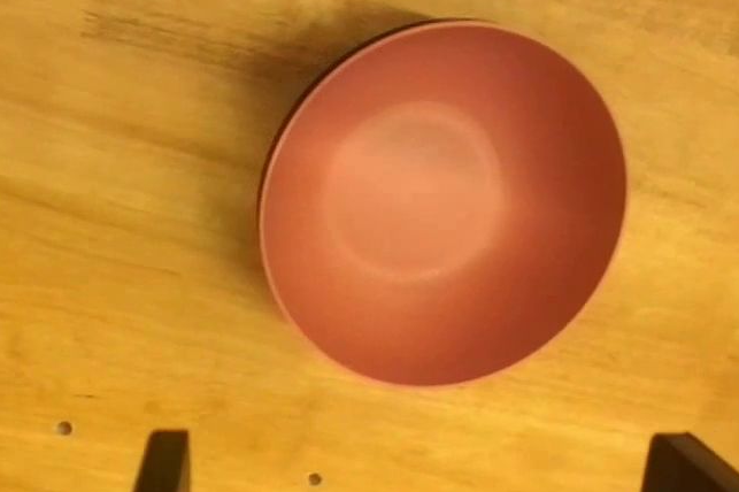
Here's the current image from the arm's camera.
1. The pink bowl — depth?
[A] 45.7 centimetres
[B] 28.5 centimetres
A
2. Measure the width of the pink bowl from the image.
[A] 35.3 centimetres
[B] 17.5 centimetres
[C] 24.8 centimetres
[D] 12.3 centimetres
B
